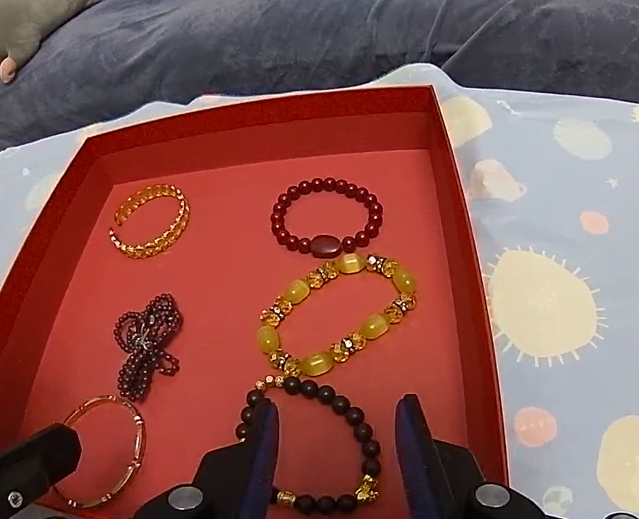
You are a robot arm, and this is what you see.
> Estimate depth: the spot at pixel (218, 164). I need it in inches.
Around 12.1 inches
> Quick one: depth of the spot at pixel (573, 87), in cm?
Around 67.1 centimeters
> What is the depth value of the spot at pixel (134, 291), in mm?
Around 252 millimeters
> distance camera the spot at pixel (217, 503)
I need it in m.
Around 0.077 meters
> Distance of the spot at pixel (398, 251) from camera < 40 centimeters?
Yes
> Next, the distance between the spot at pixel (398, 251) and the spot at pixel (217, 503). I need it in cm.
Around 18.0 centimeters
